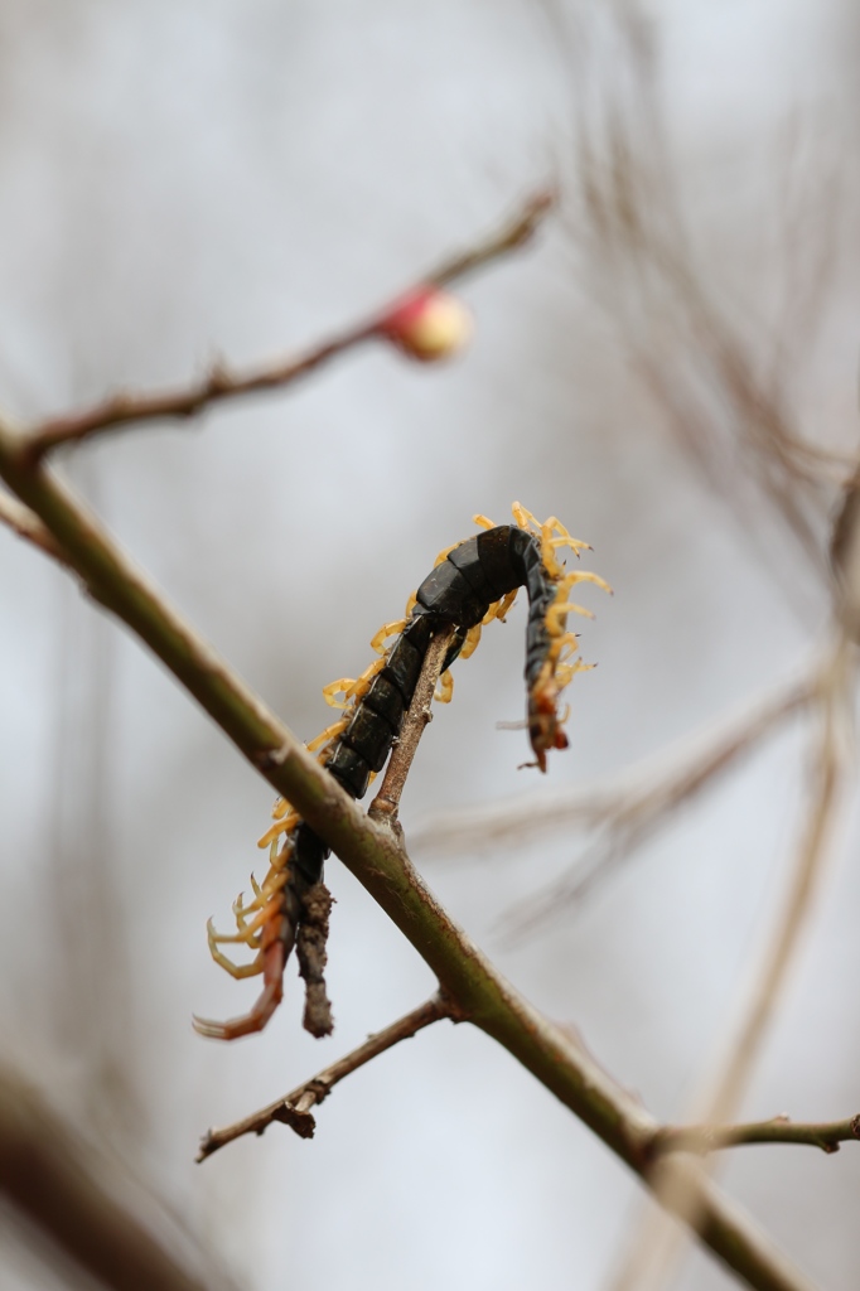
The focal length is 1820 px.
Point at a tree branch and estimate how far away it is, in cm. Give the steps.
Pixel: (281, 366)
Endpoints: (30, 463), (552, 199)
Size in the image = √((552 − 30)² + (463 − 199)²) = 585 px
True size ≈ 6.8 cm
Distance from the camera = focal length × true size ÷ size in the image = 1820 × 6.8 ÷ 585 = 21.2 cm
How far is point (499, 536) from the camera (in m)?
0.312
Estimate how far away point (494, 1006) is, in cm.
29.5
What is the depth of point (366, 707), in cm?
30.3
